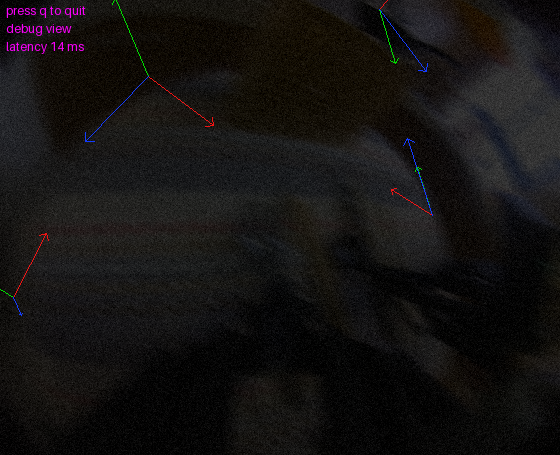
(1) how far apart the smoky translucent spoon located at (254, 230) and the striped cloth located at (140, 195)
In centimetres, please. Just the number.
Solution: 9.6
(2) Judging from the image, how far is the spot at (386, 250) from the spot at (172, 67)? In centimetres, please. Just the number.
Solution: 45.0
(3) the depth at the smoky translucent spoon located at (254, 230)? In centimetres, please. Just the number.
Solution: 16.7
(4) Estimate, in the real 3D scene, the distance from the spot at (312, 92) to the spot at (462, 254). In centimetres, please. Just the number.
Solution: 113.3
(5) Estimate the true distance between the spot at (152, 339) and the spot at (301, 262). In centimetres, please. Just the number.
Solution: 13.2
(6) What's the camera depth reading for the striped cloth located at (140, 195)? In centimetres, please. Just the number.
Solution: 13.7
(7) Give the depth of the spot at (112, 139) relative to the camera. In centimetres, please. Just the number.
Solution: 13.7
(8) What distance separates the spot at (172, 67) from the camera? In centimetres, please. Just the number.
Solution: 26.4
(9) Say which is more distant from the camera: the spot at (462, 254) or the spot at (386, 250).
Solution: spot at (462, 254)
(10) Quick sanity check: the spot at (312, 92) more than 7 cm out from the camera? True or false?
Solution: True
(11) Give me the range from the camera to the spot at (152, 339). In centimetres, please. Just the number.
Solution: 11.0
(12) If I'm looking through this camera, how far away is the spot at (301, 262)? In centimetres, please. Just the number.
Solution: 18.0
